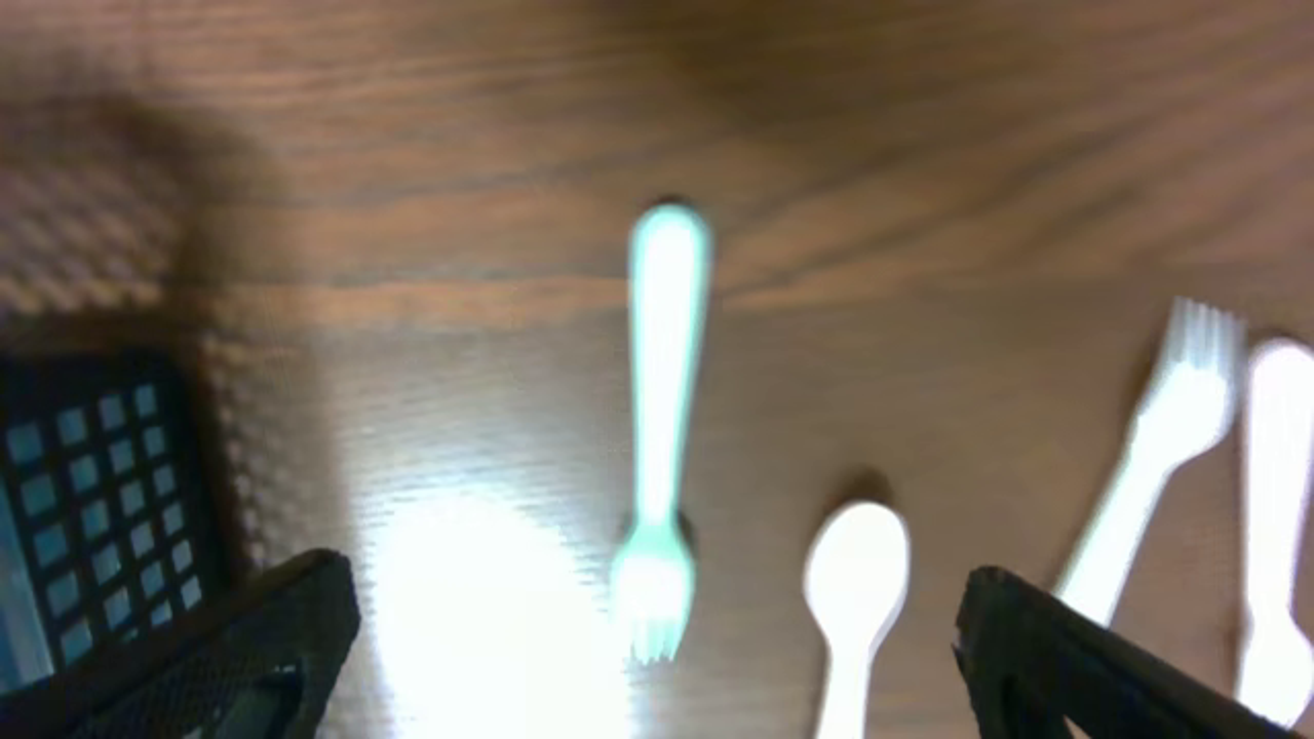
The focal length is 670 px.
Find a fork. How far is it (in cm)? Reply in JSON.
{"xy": [672, 235], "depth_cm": 21.5}
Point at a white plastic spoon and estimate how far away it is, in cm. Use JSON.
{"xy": [1276, 680], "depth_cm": 25.9}
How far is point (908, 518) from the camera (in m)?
0.241
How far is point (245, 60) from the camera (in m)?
0.204
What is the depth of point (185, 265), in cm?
21.3
